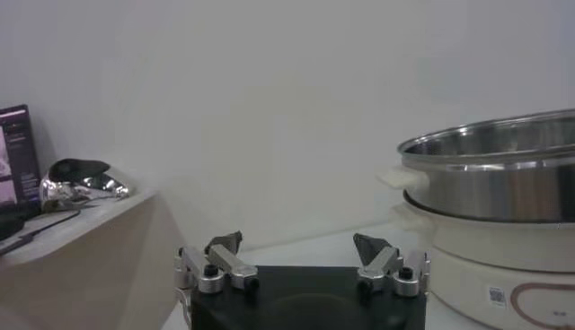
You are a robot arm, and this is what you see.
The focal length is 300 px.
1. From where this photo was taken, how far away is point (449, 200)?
13.6 in, roughly.
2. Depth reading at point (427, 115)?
Its depth is about 27.0 in.
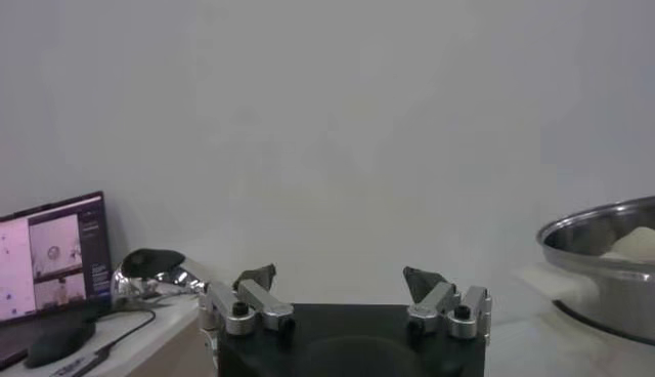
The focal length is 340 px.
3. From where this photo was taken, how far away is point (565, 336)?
13.8 in, roughly.
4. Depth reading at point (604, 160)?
Its depth is about 24.6 in.
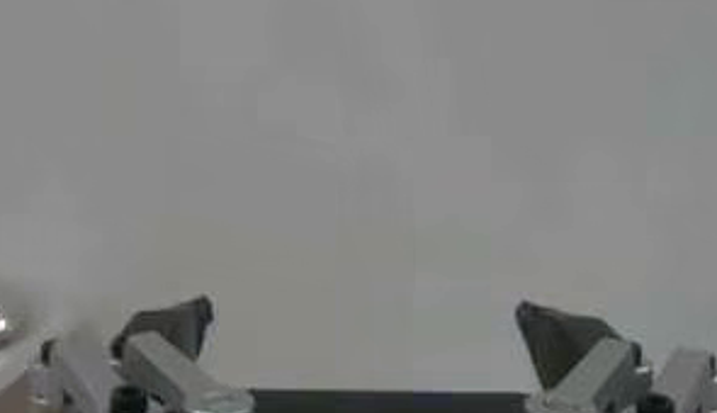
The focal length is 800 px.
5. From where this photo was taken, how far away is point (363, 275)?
27.7 in, roughly.
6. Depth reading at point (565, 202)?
Its depth is about 26.9 in.
